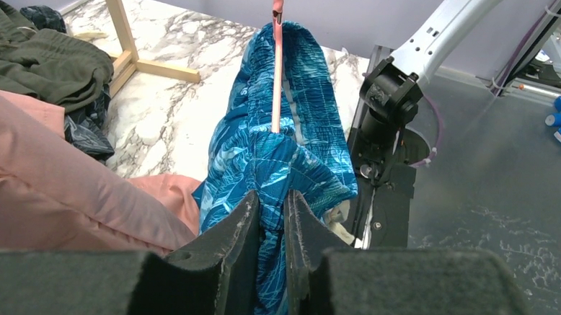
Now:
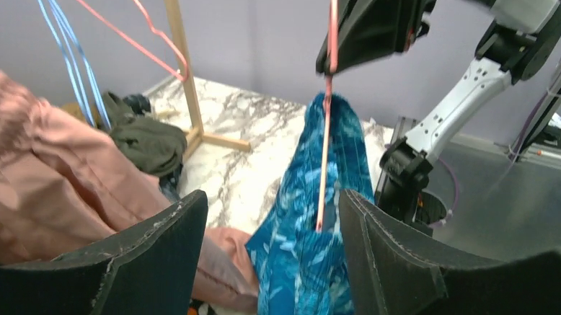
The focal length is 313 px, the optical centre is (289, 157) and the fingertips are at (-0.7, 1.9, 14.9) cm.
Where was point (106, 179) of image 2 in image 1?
out of view
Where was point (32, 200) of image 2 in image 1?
out of view
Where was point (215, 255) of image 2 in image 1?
[143, 209]
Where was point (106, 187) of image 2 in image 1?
out of view
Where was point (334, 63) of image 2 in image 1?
out of view
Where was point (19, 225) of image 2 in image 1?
out of view
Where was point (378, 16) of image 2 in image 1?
out of view
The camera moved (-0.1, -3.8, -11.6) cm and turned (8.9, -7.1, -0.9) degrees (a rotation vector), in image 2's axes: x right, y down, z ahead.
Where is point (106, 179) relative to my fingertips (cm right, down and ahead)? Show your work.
Match in image 1: out of view, so can't triangulate
Estimated depth: about 24.8 cm
Right of the camera: about -14.7 cm
Down from the camera: about 1.8 cm
Offset = (right, down, depth) - fingertips = (-14.7, 1.8, 24.8) - (-0.7, 1.9, 14.9) = (-14.0, -0.1, 9.9) cm
Would the fingertips close on that exact spot? no
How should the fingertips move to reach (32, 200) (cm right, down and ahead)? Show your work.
Match in image 1: out of view, so can't triangulate
Estimated depth: about 25.5 cm
Right of the camera: about -21.3 cm
Down from the camera: about 3.5 cm
Offset = (right, down, depth) - fingertips = (-21.3, 3.5, 25.5) - (-0.7, 1.9, 14.9) = (-20.6, 1.6, 10.6) cm
Would the fingertips close on that exact spot? no
